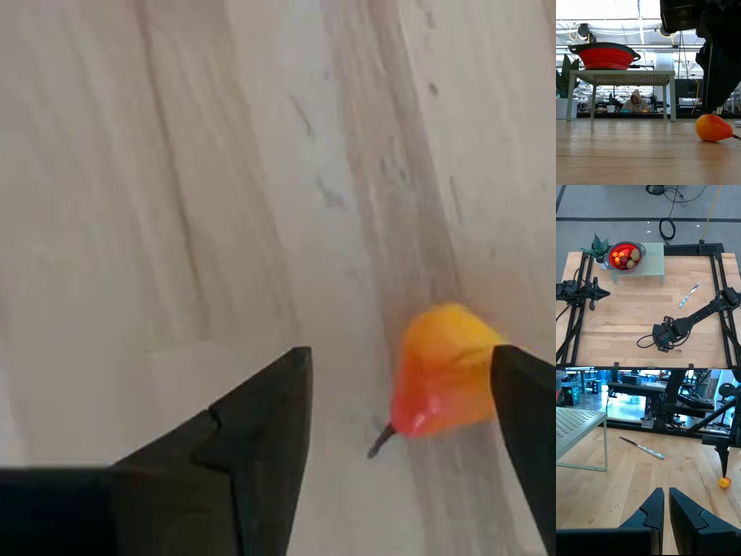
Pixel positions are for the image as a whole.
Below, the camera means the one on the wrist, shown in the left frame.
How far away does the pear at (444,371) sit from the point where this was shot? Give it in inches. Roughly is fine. Somewhere near 5 in.
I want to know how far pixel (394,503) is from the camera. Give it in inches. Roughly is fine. About 5 in.
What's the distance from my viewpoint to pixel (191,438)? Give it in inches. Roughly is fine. It's roughly 3 in from the lens.
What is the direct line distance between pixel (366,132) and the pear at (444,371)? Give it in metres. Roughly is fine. I get 0.07 m.
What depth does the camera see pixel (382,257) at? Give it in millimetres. Pixel (382,257) sits about 133 mm away.
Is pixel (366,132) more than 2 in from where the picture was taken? Yes
